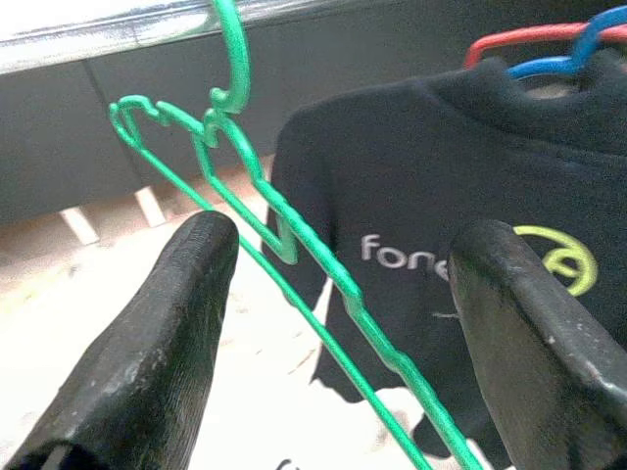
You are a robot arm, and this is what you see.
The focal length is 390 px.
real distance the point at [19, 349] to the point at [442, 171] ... 102 centimeters.
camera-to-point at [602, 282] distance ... 26 centimeters.
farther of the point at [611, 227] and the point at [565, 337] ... The point at [611, 227].
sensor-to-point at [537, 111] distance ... 21 centimeters.
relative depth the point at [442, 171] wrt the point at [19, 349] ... -62 centimeters.
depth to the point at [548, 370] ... 6 centimeters.
